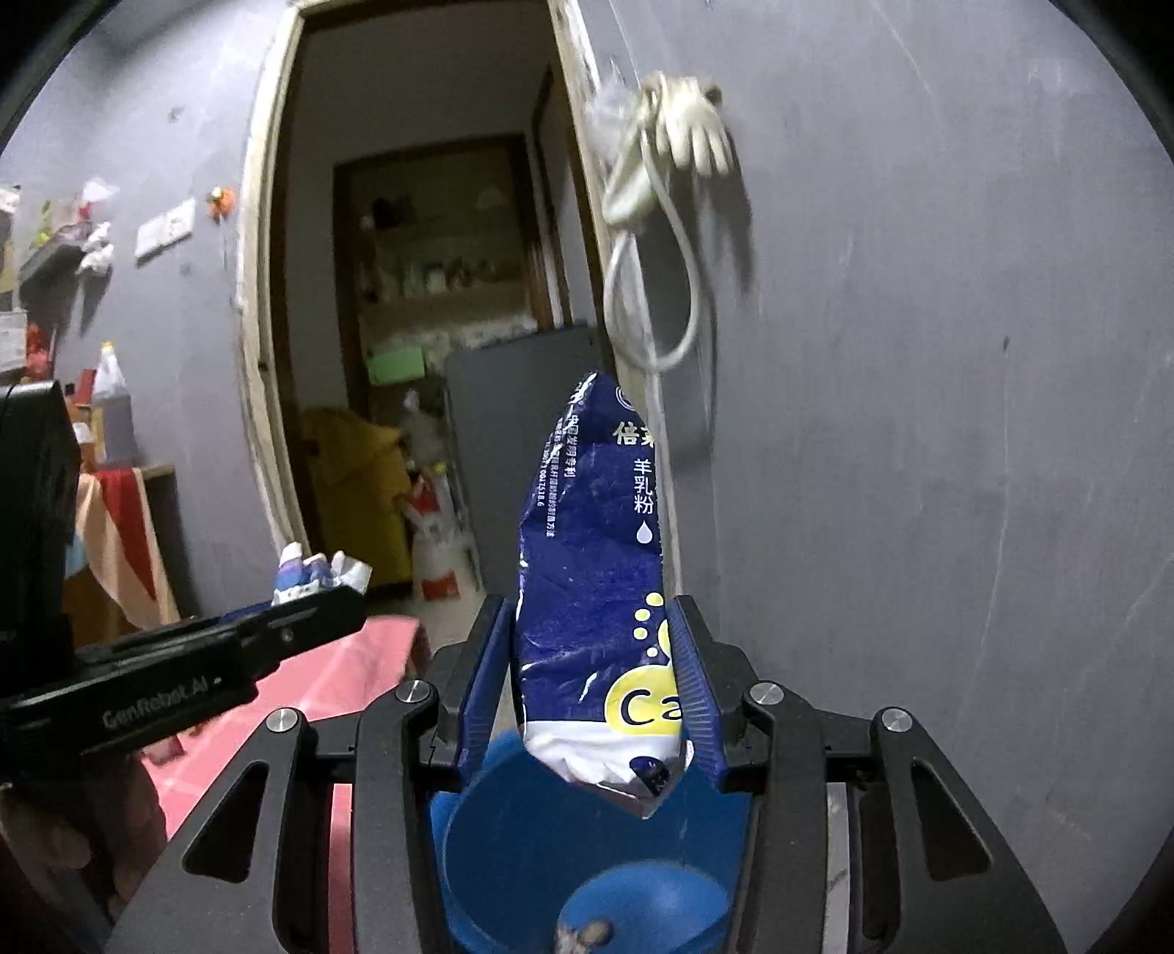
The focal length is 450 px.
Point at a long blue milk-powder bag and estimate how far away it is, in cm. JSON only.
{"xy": [593, 664], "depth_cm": 10.7}
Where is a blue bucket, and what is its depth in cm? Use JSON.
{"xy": [527, 849], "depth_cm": 34.6}
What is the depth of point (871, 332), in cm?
41.3
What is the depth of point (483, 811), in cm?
31.4
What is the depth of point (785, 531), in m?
0.66
